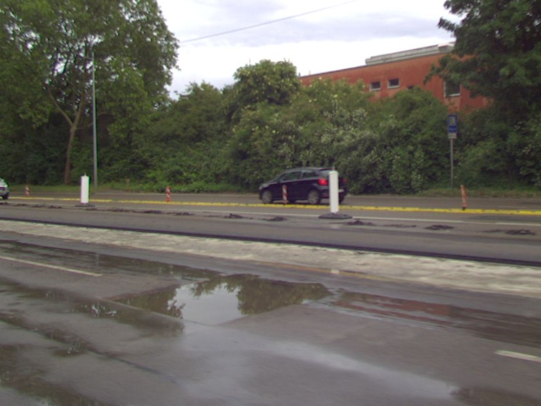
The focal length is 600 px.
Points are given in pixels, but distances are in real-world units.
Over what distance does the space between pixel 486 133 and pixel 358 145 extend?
19.2 ft

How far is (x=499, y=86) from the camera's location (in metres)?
23.7

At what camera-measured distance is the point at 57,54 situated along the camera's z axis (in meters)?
52.5

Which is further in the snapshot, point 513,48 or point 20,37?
point 20,37

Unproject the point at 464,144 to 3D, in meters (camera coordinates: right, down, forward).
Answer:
(8.92, -2.62, 27.16)

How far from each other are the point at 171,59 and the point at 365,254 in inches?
1694

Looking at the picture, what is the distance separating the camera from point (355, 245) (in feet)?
34.9

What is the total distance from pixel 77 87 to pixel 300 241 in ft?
147

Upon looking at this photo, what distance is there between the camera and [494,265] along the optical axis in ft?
27.7

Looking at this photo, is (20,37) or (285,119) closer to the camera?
(285,119)

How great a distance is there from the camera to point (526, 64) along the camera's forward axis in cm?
2176

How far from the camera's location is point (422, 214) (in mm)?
17144

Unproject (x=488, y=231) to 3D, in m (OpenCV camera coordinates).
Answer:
(4.39, 0.56, 11.97)

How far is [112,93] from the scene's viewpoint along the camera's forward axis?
1794 inches

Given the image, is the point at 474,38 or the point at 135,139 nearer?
the point at 474,38

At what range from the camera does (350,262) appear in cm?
950

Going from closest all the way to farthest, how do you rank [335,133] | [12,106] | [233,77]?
[335,133], [233,77], [12,106]

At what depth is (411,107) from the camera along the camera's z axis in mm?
29159

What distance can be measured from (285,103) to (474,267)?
3066cm

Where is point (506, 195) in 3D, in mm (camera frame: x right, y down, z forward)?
(9061, -277, 22654)

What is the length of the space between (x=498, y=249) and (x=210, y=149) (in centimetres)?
3375

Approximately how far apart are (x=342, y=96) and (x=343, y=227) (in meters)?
22.9

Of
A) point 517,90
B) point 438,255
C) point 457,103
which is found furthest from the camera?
point 457,103
